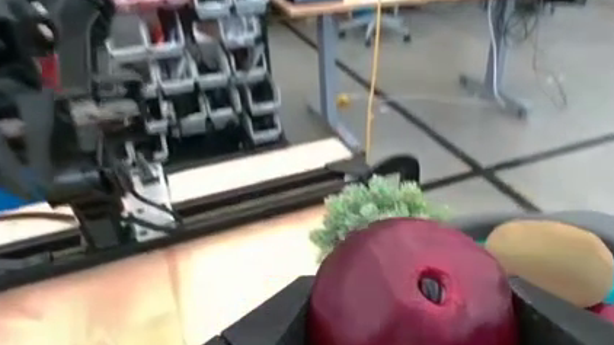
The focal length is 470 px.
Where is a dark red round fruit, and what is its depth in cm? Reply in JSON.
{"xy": [412, 332], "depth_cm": 8.0}
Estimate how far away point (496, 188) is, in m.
2.281
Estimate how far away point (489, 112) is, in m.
2.976
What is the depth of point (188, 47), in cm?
206.6
